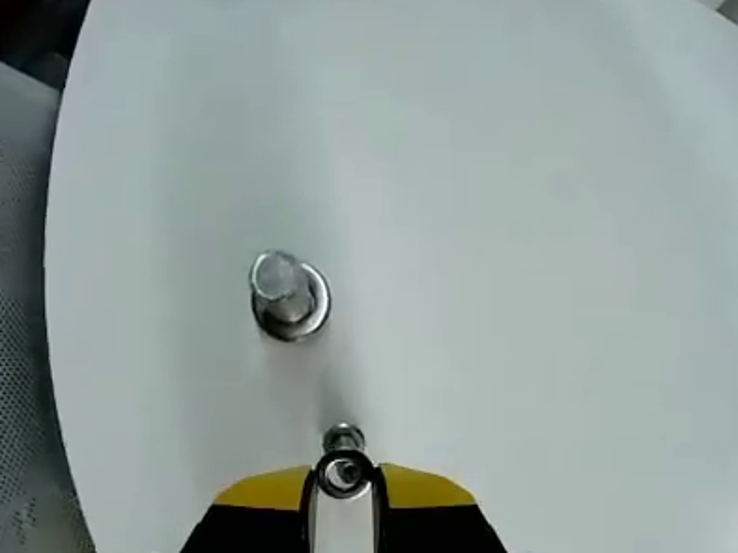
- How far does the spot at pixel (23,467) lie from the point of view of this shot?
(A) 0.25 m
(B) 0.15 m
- B
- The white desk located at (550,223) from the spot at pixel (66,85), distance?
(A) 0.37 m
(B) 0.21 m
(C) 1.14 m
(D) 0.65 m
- A
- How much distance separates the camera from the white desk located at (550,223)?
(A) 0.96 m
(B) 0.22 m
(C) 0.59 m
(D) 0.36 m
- B
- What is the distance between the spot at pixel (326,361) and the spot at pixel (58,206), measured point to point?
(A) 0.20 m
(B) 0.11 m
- A
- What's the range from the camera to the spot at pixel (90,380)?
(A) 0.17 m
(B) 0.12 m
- A
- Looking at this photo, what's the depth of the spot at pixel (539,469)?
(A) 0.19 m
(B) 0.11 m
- A
